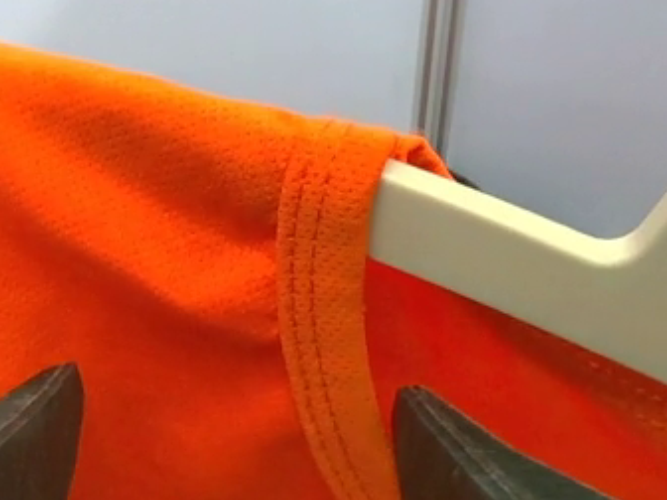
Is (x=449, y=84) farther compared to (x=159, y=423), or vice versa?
(x=449, y=84)

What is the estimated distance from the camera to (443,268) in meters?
0.121

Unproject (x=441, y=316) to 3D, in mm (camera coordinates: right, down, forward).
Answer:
(18, 12, 138)

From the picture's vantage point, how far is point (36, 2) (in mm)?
541

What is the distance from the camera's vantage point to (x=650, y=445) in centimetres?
14.6

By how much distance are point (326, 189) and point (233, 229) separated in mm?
16

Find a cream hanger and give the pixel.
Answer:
[624, 260]

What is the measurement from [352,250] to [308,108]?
0.638 m

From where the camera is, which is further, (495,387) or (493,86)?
(493,86)

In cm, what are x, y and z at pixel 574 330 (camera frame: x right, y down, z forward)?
(3.6, 1.2, 12.2)

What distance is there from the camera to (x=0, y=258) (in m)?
0.134

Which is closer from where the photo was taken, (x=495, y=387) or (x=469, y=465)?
(x=469, y=465)

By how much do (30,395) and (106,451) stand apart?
0.036 metres

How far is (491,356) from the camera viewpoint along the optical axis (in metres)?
0.141

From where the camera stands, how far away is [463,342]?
14.0 centimetres

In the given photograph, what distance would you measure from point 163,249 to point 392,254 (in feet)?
0.119

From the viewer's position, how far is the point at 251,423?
13.9cm

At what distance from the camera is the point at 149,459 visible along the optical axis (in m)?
0.148
